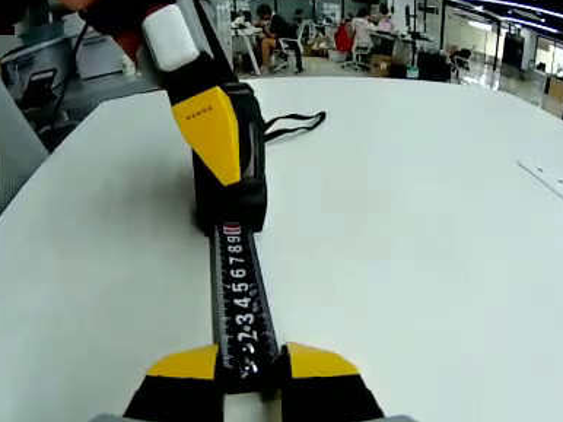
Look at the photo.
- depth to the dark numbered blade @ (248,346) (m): 0.116
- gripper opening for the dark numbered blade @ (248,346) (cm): 2.4
